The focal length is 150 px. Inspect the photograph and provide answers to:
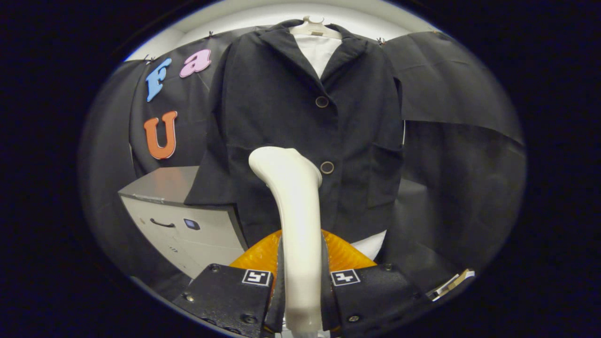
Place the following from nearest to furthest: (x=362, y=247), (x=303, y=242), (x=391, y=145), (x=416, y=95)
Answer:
(x=303, y=242), (x=391, y=145), (x=362, y=247), (x=416, y=95)

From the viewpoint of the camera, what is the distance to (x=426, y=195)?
63.3 centimetres

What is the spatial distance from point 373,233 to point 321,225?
0.463ft

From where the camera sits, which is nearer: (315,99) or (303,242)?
(303,242)

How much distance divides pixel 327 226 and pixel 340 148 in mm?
168

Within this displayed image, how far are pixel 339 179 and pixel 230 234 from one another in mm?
283

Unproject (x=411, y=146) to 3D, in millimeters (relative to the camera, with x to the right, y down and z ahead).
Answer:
(633, -166, 721)

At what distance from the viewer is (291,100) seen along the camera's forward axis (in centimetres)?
22.3

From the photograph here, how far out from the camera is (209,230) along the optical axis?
0.909ft

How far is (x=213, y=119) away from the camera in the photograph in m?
0.259

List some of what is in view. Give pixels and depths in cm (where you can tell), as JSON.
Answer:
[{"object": "white garment steamer", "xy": [295, 206]}, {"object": "grey cabinet", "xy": [178, 220]}, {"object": "white shirt", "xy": [318, 51]}, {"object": "dark jacket", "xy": [281, 117], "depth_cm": 22.8}, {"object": "pale hanger", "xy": [314, 28]}]

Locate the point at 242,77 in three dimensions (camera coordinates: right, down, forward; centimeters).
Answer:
(-11.1, -19.2, 20.0)

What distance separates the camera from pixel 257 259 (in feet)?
0.272

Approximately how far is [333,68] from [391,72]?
180mm

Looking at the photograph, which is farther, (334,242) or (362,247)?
(362,247)

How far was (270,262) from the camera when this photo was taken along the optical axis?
0.267 ft

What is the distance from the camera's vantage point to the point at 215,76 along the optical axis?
0.732 ft

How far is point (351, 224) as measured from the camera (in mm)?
284
